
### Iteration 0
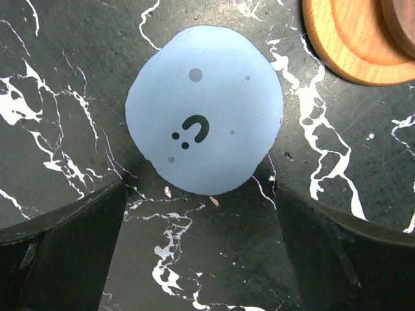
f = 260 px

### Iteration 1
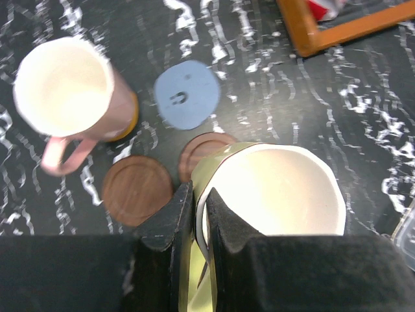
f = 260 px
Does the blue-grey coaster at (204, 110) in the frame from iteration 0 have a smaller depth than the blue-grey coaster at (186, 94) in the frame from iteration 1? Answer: Yes.
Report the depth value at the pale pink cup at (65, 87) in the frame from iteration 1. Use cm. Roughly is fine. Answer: 24cm.
